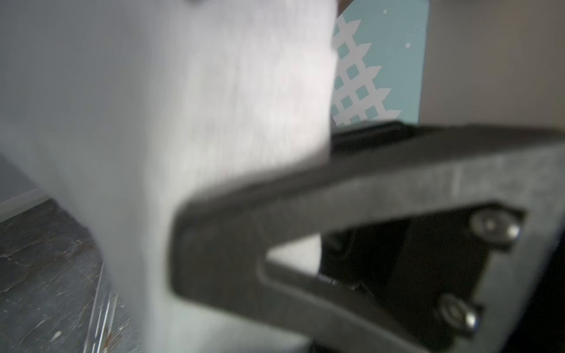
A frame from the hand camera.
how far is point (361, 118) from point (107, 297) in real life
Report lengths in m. about 0.617 meters
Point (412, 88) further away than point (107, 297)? yes
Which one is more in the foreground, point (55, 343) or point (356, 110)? point (55, 343)
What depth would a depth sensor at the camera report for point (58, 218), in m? about 0.163 meters
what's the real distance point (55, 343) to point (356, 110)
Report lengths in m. about 0.651 meters
